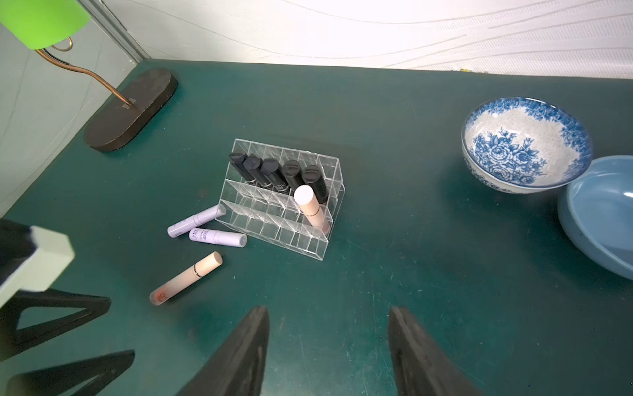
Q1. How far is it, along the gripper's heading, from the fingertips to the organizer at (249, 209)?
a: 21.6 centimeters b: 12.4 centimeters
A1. a

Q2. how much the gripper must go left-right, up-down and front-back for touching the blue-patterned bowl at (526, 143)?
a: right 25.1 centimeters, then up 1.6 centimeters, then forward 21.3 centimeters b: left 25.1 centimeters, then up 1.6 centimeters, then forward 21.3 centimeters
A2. a

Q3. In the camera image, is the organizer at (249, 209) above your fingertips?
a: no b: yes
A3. b

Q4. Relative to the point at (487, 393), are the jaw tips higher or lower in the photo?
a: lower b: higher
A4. b

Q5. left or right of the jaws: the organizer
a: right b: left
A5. b

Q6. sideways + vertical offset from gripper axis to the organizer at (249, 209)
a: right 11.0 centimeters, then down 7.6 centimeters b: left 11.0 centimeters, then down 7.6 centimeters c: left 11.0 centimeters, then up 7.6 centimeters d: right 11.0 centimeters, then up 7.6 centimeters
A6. b

